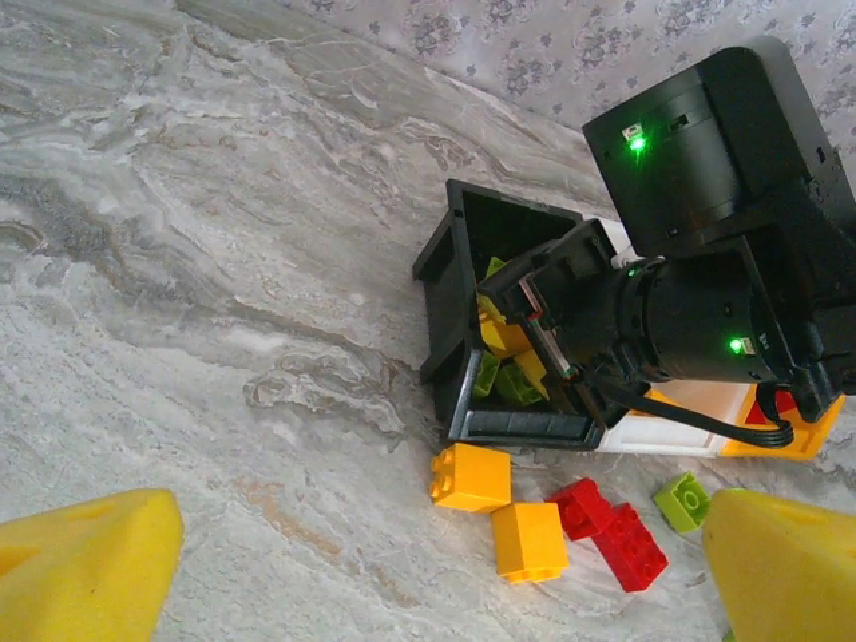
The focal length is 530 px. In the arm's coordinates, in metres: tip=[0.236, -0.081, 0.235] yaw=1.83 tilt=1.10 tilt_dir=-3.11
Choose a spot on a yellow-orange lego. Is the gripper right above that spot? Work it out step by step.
Yellow-orange lego: pixel (471, 482)
Going straight down, the gripper lands at: (263, 621)
Error right in the image: about 0.104 m
Error up in the image: about 0.076 m
Image right, in the arm's axes = (cos(yaw), sin(yaw)) = (cos(1.83), sin(1.83)) = (-0.256, 0.967)
Image up, in the arm's axes = (-sin(yaw), cos(yaw)) = (-0.967, -0.256)
Move = error right * image right + error up * image up = 0.104 * (-0.256, 0.967) + 0.076 * (-0.967, -0.256) = (-0.100, 0.081) m
Goal = tip + move = (0.236, -0.081) + (-0.100, 0.081) = (0.136, 0.000) m
Length of the move = sqrt((-0.100)^2 + 0.081^2) = 0.129 m
Lined up (within 0.02 m)? 0.129 >= 0.02, so no
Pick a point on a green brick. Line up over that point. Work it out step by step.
Green brick: pixel (682, 500)
Going straight down, the gripper lands at: (263, 621)
Error right in the image: about 0.286 m
Error up in the image: about 0.089 m
Image right, in the arm's axes = (cos(yaw), sin(yaw)) = (cos(1.83), sin(1.83)) = (-0.256, 0.967)
Image up, in the arm's axes = (-sin(yaw), cos(yaw)) = (-0.967, -0.256)
Move = error right * image right + error up * image up = 0.286 * (-0.256, 0.967) + 0.089 * (-0.967, -0.256) = (-0.159, 0.254) m
Goal = tip + move = (0.236, -0.081) + (-0.159, 0.254) = (0.077, 0.173) m
Length of the move = sqrt((-0.159)^2 + 0.254^2) = 0.300 m
Lined up already (within 0.02 m)? 0.300 >= 0.02, so no
